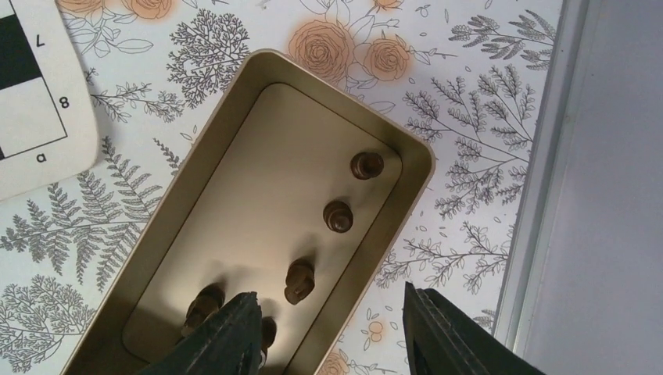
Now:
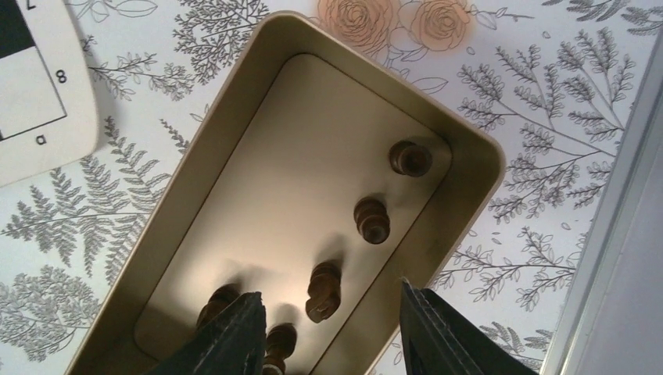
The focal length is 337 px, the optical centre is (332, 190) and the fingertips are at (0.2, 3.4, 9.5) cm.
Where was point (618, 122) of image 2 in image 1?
[528, 135]
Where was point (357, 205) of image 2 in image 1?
[326, 206]
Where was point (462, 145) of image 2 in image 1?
[409, 154]
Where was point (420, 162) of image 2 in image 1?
[374, 165]
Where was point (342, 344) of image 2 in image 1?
[316, 332]
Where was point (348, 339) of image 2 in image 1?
[322, 325]
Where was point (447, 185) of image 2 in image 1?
[399, 187]
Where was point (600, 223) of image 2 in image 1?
[524, 216]
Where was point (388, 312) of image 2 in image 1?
[353, 300]
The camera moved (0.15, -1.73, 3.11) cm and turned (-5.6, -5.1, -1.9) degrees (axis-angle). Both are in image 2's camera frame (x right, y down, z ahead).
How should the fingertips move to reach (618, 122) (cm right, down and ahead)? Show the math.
Same point in image 1: (528, 135)
Lens distortion: small
Without the rotation = (528, 135) rotated by (5.6, 5.1, 1.9) degrees = (578, 104)
Parallax in x = 578 - 618 = -40 px
Pixels from centre = 578 - 332 = 246 px
Depth = (focal length * move right - pixels from centre * move ahead) / parallax = (337 * 0.15 - 246 * 3.11) / (-40) = (50.55 - 765.06) / (-40) = -714.51 / (-40) = 17.9 cm
Right of the camera: about 15.4 cm
Down from the camera: about -3.7 cm
Offset = (right, down, depth) - fingertips = (15.4, -3.7, 17.9) - (0.2, 3.4, 9.5) = (15.2, -7.1, 8.4) cm
Would the fingertips close on that exact spot? no
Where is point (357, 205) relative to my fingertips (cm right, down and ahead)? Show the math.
Same point in image 1: (326, 206)
Lens distortion: small
Without the rotation = (326, 206) rotated by (5.6, 5.1, 1.9) degrees = (356, 173)
Parallax in y = 173 - 205 = -32 px
Pixels from centre = 173 - 190 = -17 px
Depth = (focal length * move down - pixels from centre * move ahead) / parallax = (337 * (-1.73) - (-17) * 3.11) / (-32) = (-583.01 - (-52.87)) / (-32) = -530.14 / (-32) = 16.6 cm
Right of the camera = (x - centre x) * depth / focal length = (357 - 332) * 16.6 / 337 = 1.2 cm
Down from the camera = (y - centre y) * depth / focal length = (205 - 190) * 16.6 / 337 = 0.7 cm
Offset = (right, down, depth) - fingertips = (1.2, 0.7, 16.6) - (0.2, 3.4, 9.5) = (1.0, -2.7, 7.1) cm
Would the fingertips close on that exact spot? no
